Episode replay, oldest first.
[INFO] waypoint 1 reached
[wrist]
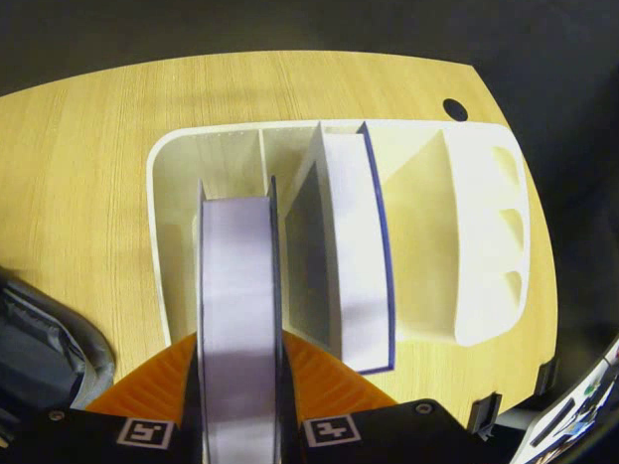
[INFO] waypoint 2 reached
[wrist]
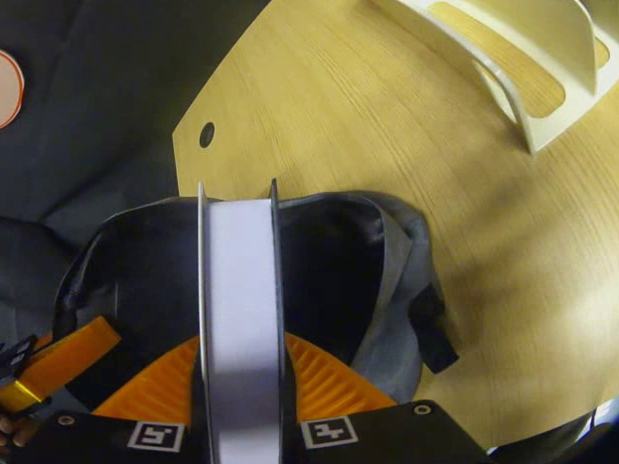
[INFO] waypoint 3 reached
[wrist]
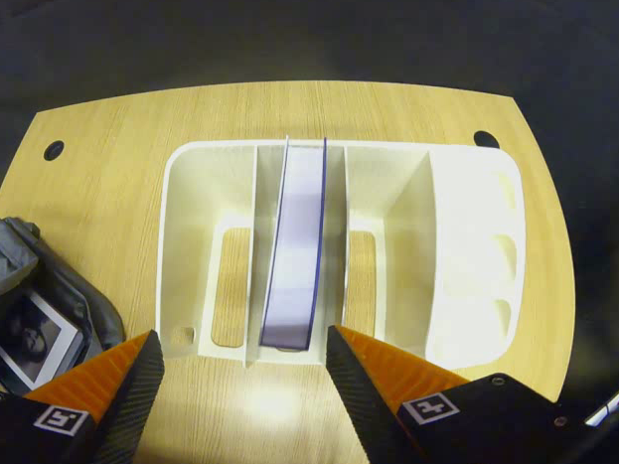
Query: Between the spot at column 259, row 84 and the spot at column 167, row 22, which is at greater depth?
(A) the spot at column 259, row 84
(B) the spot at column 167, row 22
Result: A
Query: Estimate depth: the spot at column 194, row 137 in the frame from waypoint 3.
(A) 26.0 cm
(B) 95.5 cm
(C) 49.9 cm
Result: C
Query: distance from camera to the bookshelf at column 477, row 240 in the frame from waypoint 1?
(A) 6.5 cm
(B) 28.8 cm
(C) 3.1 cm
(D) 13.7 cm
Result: B
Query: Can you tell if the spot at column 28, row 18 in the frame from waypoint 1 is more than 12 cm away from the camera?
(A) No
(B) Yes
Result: B
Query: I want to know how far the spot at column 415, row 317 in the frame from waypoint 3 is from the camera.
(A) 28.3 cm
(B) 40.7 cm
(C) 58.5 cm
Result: A
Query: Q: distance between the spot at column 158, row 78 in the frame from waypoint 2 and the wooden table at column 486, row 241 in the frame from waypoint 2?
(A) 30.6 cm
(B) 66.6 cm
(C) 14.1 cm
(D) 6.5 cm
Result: B
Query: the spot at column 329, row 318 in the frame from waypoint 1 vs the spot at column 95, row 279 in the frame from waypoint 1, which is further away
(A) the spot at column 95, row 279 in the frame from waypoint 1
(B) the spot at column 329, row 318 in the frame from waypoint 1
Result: A
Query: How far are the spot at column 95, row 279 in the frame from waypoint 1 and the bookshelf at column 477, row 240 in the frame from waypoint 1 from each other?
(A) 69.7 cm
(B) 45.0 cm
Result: B
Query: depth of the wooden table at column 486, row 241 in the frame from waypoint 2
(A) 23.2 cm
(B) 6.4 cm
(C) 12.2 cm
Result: A
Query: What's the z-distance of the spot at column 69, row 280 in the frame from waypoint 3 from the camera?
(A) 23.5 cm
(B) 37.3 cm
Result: B
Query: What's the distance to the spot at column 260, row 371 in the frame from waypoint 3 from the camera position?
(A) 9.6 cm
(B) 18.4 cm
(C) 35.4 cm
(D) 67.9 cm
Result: C
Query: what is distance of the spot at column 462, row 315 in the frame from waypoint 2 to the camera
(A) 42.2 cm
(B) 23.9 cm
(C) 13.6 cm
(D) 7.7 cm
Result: B
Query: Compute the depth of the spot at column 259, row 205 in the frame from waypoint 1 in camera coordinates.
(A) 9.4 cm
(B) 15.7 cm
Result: B
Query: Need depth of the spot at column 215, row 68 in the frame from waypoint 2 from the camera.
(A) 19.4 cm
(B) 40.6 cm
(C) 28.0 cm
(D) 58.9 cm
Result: D
